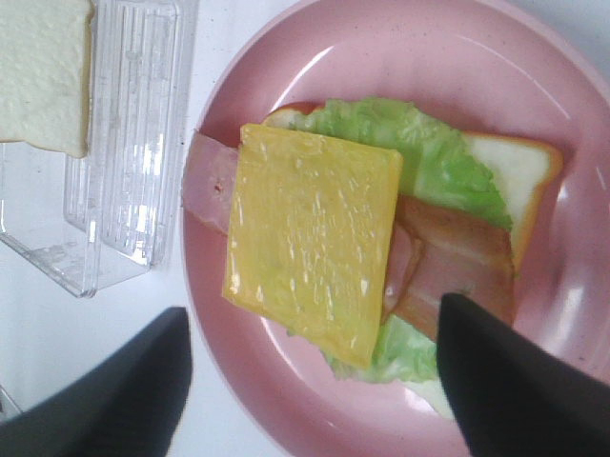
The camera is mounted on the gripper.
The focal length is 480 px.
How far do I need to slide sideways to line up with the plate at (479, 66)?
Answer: Right 2.6 inches
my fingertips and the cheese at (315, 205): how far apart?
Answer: 3.1 inches
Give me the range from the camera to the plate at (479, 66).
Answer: 7.0 inches
